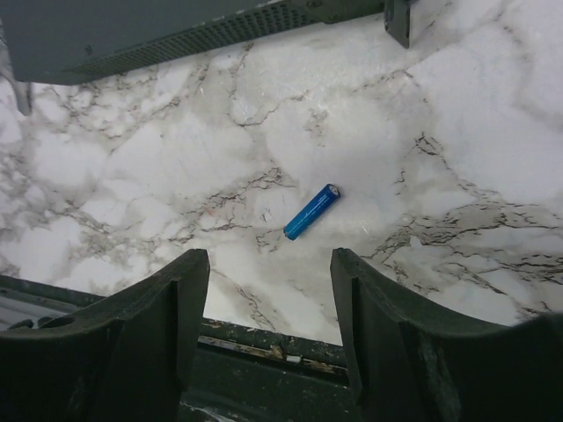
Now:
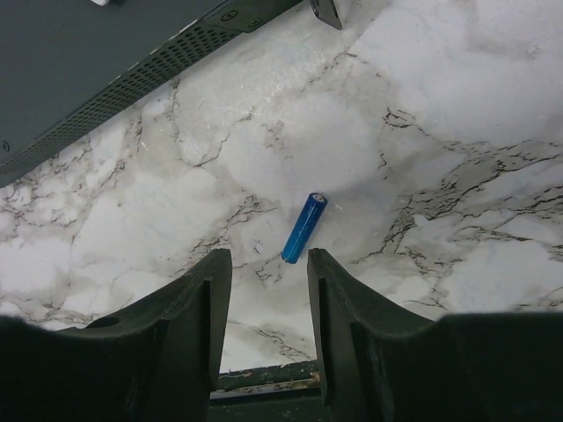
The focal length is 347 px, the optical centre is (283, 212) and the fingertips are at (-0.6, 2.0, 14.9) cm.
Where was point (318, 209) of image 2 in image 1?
[330, 199]
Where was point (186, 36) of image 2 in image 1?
[272, 8]
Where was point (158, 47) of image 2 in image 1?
[245, 10]
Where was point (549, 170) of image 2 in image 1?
[544, 238]
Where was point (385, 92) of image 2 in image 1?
[425, 118]
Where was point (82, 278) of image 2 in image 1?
[106, 188]
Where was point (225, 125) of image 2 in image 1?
[277, 98]
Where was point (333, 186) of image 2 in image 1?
[350, 185]
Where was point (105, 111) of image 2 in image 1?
[180, 49]
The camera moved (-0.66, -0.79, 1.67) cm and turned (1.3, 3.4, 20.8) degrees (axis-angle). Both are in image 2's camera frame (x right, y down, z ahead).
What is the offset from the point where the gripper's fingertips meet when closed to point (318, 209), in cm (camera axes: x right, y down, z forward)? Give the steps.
In image 1: (330, 199)
Lens distortion: small
With the camera's turn undone = (330, 199) rotated by (-1.3, -3.4, -20.8) degrees = (303, 195)
Disparity in x = 303 - 318 = -15 px
Pixels from centre = 303 - 283 = 20 px
Depth = (focal length * move right - pixels from centre * move ahead) / disparity = (347 * (-0.66) - 20 * 1.67) / (-15) = (-229.02 - 33.4) / (-15) = -262.42 / (-15) = 17.5 cm
Right of the camera = (x - centre x) * depth / focal length = (318 - 283) * 17.5 / 347 = 1.8 cm
Down from the camera = (y - centre y) * depth / focal length = (209 - 212) * 17.5 / 347 = -0.2 cm
From the fingertips = (right, down, depth) - fingertips = (1.8, -0.2, 17.5) - (-0.6, 2.0, 14.9) = (2.4, -2.2, 2.6) cm
Between the fingers? no
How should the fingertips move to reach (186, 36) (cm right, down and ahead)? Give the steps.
In image 1: (272, 8)
Lens distortion: small
With the camera's turn undone = (272, 8) rotated by (-1.3, -3.4, -20.8) degrees = (182, 37)
Disparity in x = 182 - 186 = -4 px, too small to triangulate
Depth ~ 13.8 cm
Right of the camera = (x - centre x) * depth / focal length = (186 - 283) * 13.8 / 347 = -3.9 cm
Down from the camera = (y - centre y) * depth / focal length = (36 - 212) * 13.8 / 347 = -7.0 cm
From the fingertips = (right, down, depth) - fingertips = (-3.9, -7.0, 13.8) - (-0.6, 2.0, 14.9) = (-3.3, -9.0, -1.1) cm
Between the fingers? no
